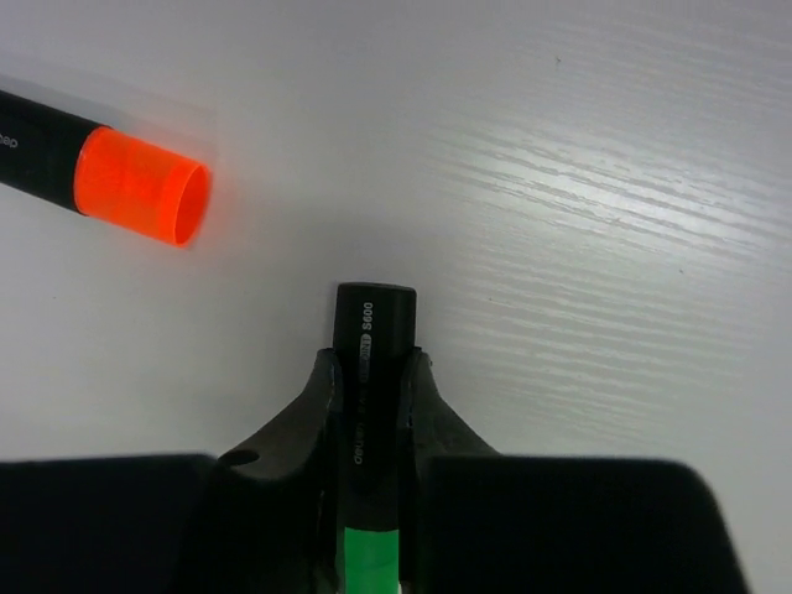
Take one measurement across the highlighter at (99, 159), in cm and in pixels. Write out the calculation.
True size ~ 2.7 cm
Endpoints: (82, 212), (110, 128)
Size in the image = sqrt((110 - 82)**2 + (212 - 128)**2) = 89 px
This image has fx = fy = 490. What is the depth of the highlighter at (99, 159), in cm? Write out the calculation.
Depth = focal length * true size / size in the image = 490 * 2.7 / 89 = 14.9 cm
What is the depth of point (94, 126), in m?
0.148
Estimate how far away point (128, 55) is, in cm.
15.4
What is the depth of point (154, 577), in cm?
2.9
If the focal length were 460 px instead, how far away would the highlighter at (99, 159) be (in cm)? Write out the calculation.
Depth = focal length * true size / size in the image = 460 * 2.7 / 89 = 14.0 cm
